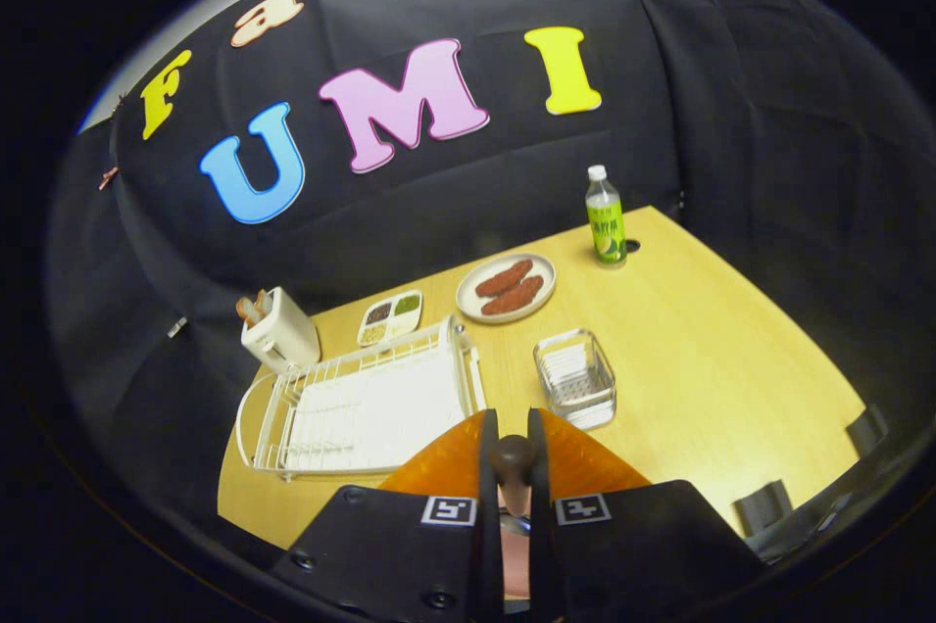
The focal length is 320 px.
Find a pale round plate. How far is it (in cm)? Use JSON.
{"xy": [470, 303], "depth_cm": 59.3}
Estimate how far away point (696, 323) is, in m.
0.413
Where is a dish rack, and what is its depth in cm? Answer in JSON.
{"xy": [357, 410], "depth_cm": 45.1}
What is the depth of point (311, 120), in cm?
54.3
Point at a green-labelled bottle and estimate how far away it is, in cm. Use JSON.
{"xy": [601, 195], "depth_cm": 50.0}
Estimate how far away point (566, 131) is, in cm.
71.8
